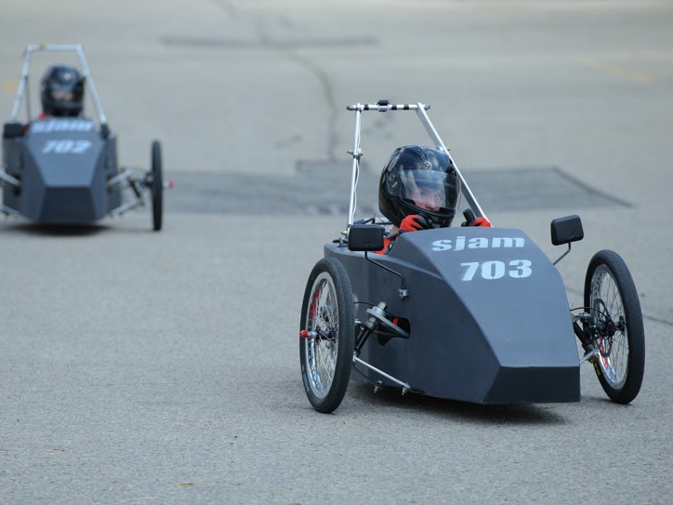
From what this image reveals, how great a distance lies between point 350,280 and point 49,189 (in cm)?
1206

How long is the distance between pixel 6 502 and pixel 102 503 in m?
0.40

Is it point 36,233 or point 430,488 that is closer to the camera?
point 430,488

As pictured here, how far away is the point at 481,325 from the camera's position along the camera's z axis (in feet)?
40.5

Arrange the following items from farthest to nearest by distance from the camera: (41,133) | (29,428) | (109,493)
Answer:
(41,133), (29,428), (109,493)

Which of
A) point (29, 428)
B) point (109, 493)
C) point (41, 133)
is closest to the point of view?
point (109, 493)

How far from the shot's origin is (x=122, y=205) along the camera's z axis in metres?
28.9

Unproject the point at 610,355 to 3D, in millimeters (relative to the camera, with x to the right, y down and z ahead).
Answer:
(1493, 563, 13717)

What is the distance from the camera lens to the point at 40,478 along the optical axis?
35.4 feet

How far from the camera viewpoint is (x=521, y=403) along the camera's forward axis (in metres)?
12.6

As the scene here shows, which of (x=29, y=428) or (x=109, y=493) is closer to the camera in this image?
(x=109, y=493)

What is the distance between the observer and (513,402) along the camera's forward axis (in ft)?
40.0

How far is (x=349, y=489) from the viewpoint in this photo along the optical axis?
34.3 feet

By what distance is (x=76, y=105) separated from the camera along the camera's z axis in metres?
30.1

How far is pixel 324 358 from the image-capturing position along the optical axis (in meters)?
13.7

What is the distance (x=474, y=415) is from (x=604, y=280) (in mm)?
1357

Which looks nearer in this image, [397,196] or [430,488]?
[430,488]

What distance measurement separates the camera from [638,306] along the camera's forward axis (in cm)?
1297

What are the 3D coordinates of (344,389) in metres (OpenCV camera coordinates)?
(0.04, 0.69, 12.66)

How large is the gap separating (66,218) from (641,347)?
47.5 ft

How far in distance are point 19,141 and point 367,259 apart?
46.5ft

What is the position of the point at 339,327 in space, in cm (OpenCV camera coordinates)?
(2, 38, 1254)

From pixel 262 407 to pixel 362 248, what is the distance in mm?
1008
